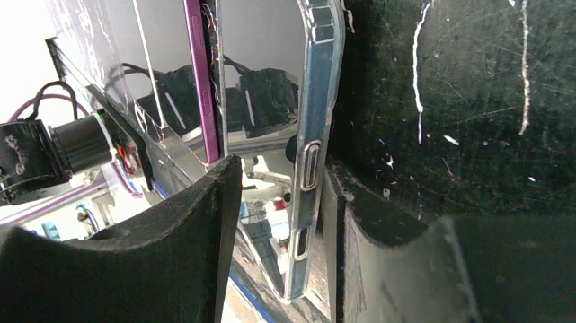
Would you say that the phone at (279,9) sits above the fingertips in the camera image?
yes
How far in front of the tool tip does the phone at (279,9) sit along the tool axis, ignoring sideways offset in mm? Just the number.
24
